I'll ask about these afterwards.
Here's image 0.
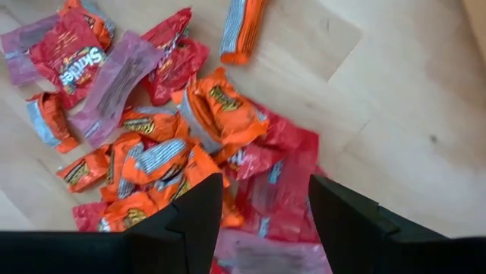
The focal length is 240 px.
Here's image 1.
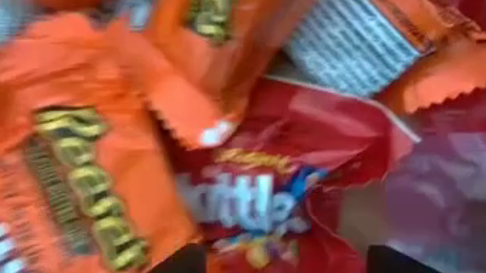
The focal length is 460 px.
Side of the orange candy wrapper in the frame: left.
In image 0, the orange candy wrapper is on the left.
